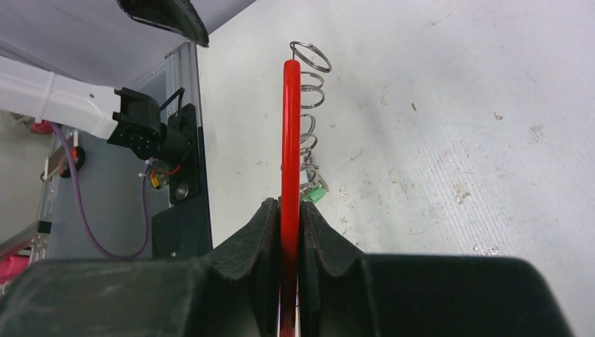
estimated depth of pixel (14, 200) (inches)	78.9
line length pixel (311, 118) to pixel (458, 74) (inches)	7.8
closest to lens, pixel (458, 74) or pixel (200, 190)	pixel (458, 74)
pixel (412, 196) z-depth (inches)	13.8
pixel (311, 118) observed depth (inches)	17.9
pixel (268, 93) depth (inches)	20.4
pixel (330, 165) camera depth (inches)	16.4
